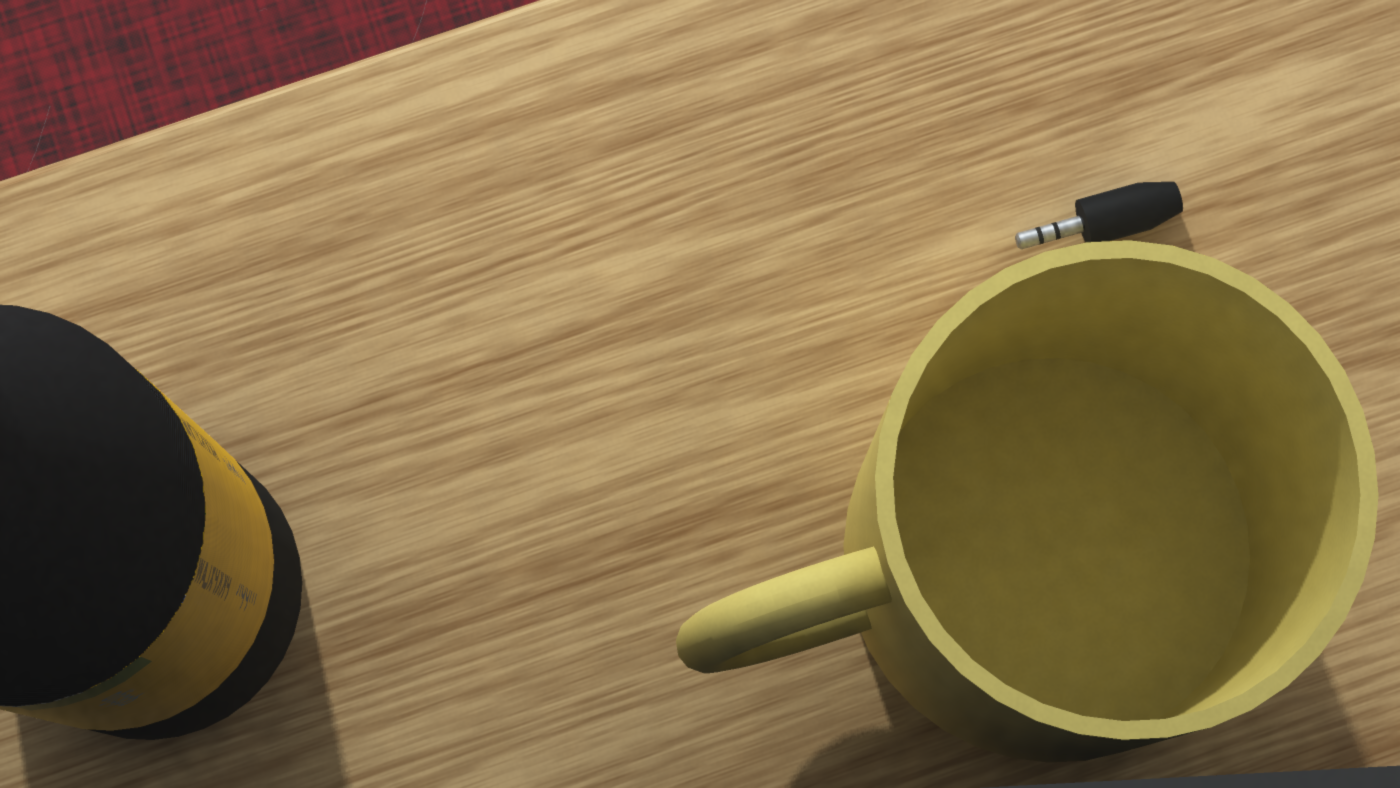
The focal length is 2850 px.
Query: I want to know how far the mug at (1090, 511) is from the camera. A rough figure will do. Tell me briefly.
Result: Somewhere near 57 centimetres.
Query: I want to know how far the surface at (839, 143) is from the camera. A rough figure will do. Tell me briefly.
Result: Somewhere near 58 centimetres.
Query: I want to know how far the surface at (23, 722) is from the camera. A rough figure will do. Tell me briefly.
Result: Somewhere near 56 centimetres.
